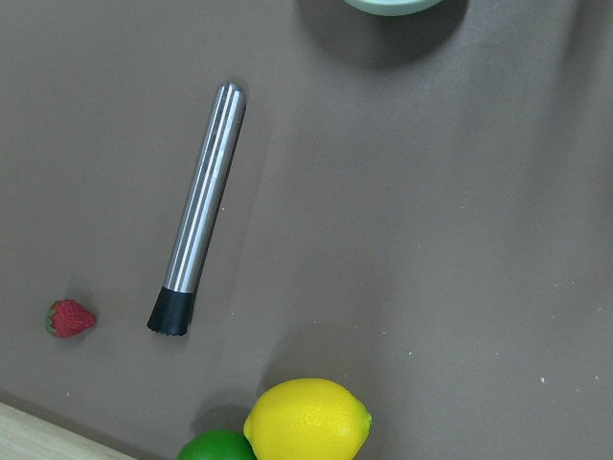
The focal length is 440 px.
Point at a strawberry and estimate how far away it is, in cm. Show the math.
Position in the image: (69, 318)
Edge pixels: (51, 306), (81, 332)
Size in the image = √((81 - 51)² + (332 - 306)²) = 40 px
Actual size ≈ 3.2 cm
Distance = focal length · actual size / size in the image = 440 · 3.2 / 40 = 35.2 cm
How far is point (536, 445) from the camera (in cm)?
32.7
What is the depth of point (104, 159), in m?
0.391
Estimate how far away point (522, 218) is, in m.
0.331
